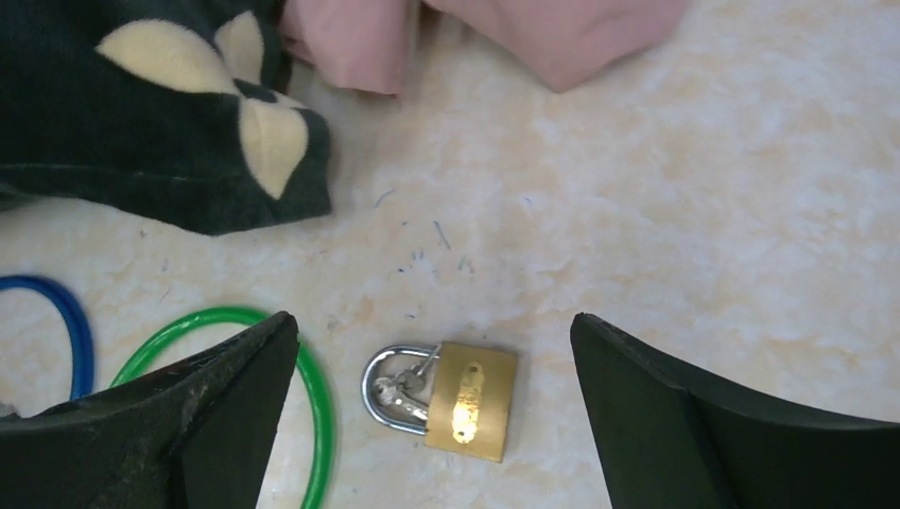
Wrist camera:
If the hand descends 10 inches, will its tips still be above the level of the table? no
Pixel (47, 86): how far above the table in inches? roughly 5.5 inches
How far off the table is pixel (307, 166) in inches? roughly 2.2 inches
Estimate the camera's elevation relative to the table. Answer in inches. roughly 12.4 inches
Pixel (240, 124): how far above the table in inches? roughly 4.0 inches
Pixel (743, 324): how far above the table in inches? roughly 0.0 inches
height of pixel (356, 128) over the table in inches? roughly 0.0 inches
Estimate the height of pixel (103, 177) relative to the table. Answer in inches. roughly 3.9 inches
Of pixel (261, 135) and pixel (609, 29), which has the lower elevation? pixel (609, 29)
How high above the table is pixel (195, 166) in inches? roughly 3.8 inches
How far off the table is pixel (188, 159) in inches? roughly 4.0 inches
